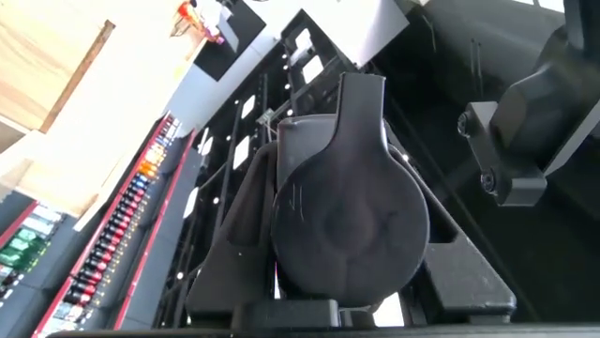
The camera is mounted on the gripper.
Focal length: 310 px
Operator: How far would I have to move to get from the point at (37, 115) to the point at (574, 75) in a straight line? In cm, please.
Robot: 86.1
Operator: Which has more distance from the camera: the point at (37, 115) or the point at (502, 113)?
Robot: point at (37, 115)
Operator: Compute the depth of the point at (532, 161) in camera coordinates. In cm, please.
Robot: 22.9
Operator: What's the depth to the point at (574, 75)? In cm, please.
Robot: 19.5
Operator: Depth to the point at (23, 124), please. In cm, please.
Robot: 64.2
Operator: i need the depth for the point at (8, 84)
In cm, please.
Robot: 60.7
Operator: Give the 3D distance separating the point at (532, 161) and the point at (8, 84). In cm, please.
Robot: 86.3
